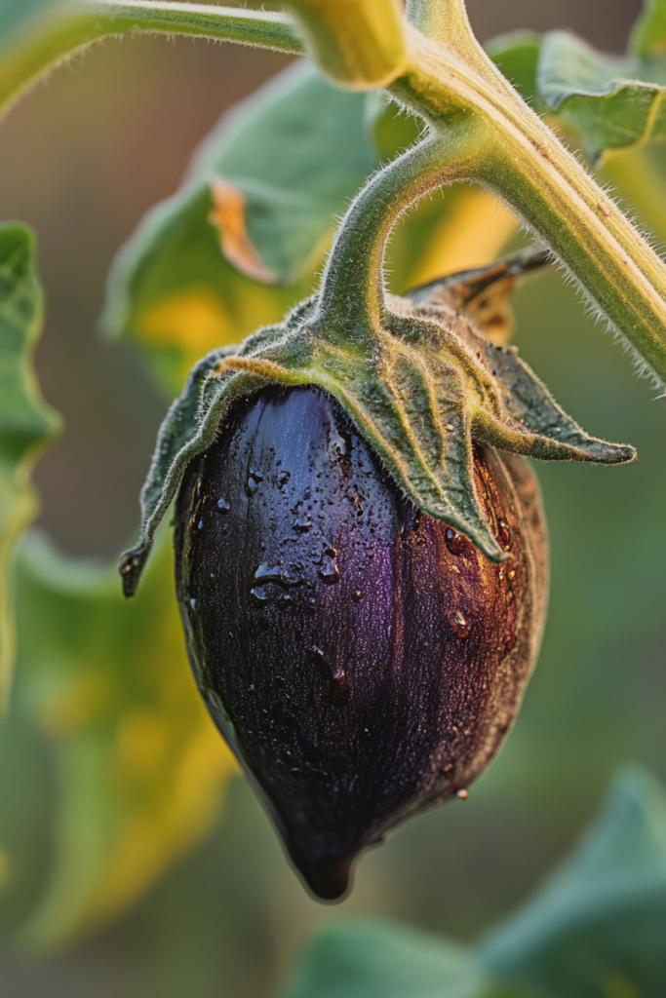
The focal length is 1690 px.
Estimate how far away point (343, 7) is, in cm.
22.5
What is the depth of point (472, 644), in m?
0.272
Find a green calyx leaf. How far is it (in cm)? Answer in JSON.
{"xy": [387, 403], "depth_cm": 26.6}
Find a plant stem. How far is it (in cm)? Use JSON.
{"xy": [378, 220], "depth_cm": 25.9}
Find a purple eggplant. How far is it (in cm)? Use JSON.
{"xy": [350, 622], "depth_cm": 26.6}
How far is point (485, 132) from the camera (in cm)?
25.4
